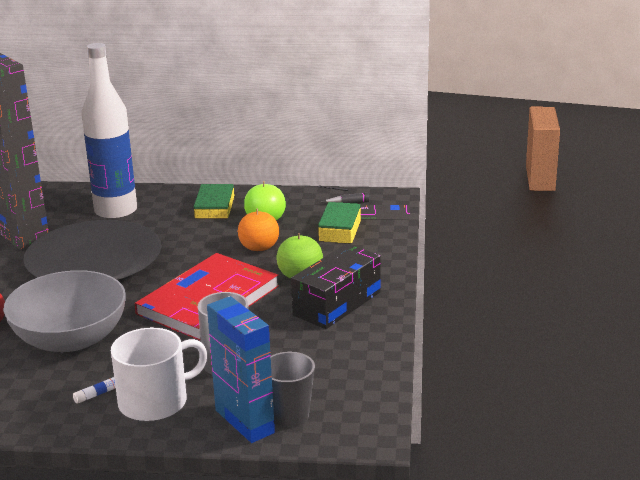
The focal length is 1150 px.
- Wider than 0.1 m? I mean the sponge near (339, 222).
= no
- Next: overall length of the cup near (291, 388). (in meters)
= 0.10
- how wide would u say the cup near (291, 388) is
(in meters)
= 0.05
